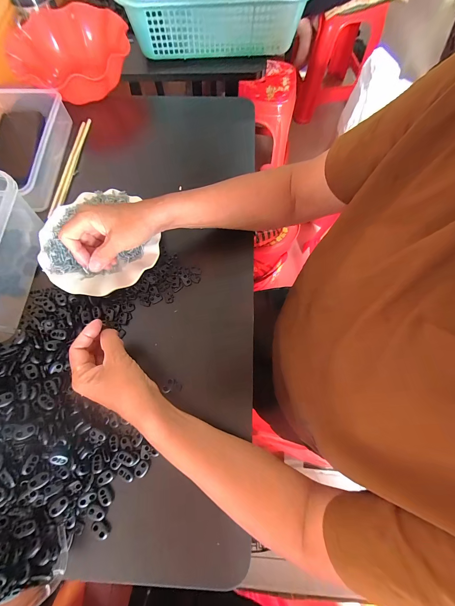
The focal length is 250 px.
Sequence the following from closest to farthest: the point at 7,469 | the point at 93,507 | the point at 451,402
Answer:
the point at 451,402 < the point at 7,469 < the point at 93,507

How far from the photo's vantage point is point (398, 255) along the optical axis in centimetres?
21.7

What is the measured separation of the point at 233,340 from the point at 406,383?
254mm

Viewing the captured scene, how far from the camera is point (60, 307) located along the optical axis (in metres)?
0.357

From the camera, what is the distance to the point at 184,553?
0.967 ft

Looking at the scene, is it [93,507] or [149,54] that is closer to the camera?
[93,507]

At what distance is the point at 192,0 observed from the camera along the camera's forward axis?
18.99 inches

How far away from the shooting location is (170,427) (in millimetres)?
246

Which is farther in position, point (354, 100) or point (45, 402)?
point (354, 100)

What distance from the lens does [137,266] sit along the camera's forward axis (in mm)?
381

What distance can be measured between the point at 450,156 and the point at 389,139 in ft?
0.188

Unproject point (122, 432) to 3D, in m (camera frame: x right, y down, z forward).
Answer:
(-0.139, 0.172, 0.306)

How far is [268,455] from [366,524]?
4.55 inches

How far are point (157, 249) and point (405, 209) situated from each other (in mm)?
307

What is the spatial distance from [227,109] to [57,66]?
0.373 m

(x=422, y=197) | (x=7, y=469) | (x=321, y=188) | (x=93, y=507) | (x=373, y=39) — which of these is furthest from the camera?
(x=373, y=39)

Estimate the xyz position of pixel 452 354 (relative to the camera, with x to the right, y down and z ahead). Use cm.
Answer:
(15.1, 3.6, 16.8)

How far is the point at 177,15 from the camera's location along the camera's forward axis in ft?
1.655

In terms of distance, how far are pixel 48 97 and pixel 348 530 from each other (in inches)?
31.36

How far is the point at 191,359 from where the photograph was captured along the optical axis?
39.1cm

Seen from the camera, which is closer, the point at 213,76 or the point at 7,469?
the point at 7,469

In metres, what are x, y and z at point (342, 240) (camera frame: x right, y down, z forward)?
(0.133, -0.070, 0.299)

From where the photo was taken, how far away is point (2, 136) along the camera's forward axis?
0.510 m
